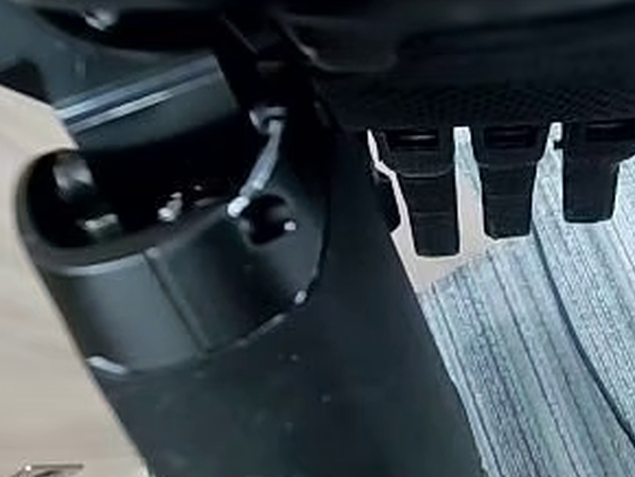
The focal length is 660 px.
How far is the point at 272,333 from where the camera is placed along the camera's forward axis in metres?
0.06

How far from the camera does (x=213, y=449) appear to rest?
0.221 feet

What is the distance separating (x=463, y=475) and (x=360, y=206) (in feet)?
0.12

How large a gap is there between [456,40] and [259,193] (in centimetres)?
2.0

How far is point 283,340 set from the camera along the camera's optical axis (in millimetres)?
63

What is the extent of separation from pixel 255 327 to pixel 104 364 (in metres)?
0.01

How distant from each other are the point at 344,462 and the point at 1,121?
17.0 centimetres

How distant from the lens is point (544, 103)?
2.36 inches

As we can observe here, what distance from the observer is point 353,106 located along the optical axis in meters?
0.06

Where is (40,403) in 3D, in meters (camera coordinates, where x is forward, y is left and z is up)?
(0.359, 0.138, -0.085)

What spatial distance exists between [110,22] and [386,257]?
1.26 inches

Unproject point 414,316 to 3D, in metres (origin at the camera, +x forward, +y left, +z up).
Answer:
(0.074, -0.011, -0.009)

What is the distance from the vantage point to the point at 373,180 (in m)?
0.07

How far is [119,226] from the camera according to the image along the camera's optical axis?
0.07 m

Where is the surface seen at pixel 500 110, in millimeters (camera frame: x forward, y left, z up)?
(62, -17, 12)

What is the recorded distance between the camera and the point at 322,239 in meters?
0.06

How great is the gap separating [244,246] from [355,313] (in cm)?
1.4

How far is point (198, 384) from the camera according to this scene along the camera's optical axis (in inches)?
2.53
